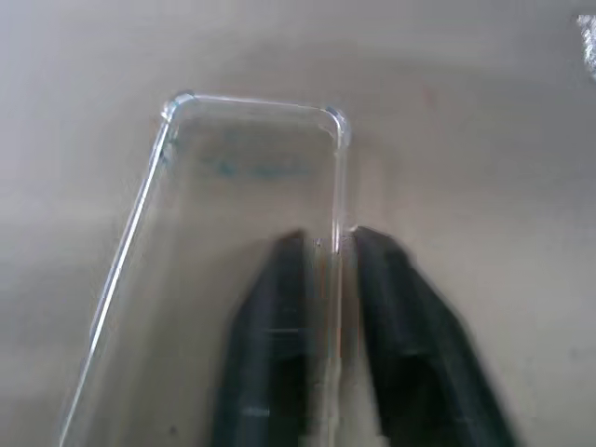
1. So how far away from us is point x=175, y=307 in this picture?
9.4 cm
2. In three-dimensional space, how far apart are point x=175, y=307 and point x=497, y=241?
9.2 cm
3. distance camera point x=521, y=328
9.5 cm
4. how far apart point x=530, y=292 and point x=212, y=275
8.7 cm
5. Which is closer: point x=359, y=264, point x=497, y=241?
Point x=359, y=264
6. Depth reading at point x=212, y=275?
9.8 cm
